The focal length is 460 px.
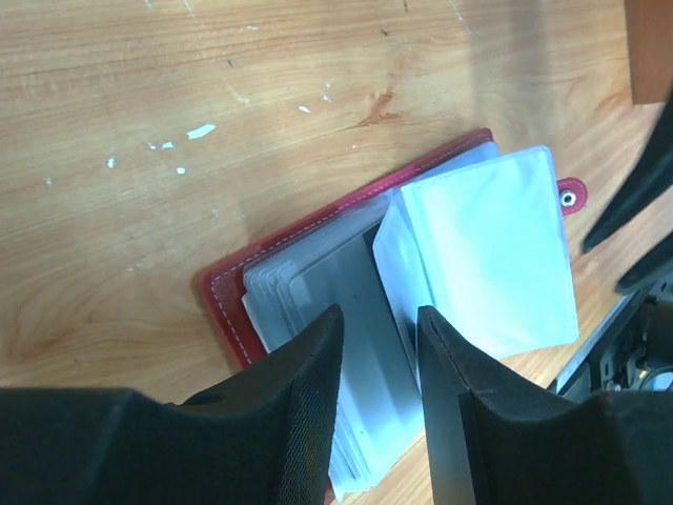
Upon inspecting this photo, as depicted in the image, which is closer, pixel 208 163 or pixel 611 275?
pixel 208 163

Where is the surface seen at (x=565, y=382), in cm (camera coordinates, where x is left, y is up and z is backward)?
(-16.5, -9.4, -31.2)

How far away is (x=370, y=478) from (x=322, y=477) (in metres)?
0.062

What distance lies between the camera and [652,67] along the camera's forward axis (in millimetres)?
325

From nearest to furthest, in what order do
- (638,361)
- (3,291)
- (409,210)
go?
(3,291) < (409,210) < (638,361)

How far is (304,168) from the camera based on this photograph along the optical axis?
162 millimetres

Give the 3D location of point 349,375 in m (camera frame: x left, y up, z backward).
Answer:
(-0.005, -0.043, -0.159)

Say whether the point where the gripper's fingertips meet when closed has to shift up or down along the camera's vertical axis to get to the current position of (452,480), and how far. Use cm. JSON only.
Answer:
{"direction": "down", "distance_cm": 1.9}

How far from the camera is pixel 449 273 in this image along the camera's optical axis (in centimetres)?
19.0

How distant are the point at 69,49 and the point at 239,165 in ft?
0.168

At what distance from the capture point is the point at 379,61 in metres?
0.179

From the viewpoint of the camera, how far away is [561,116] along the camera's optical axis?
10.80 inches

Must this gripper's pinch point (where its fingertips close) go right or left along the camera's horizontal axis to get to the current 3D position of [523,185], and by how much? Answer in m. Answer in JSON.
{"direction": "right", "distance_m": 0.060}

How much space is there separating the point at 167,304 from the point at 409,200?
98mm

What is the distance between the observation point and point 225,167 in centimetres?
14.5

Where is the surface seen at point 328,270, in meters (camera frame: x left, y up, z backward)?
(0.002, -0.006, -0.150)

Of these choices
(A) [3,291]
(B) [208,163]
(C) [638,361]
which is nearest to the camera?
(A) [3,291]

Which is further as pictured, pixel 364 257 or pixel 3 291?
pixel 364 257

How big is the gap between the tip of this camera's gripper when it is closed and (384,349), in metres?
0.027

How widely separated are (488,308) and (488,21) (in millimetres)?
142

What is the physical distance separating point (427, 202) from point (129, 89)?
0.365ft

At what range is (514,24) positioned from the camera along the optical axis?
0.234 meters

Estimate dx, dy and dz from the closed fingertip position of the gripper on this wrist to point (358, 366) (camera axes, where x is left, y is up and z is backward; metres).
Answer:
(0.005, -0.020, -0.012)

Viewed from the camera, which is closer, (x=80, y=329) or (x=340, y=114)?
(x=80, y=329)

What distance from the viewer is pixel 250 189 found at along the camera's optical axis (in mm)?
151

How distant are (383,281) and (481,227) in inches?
1.95

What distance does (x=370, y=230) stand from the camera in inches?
6.48
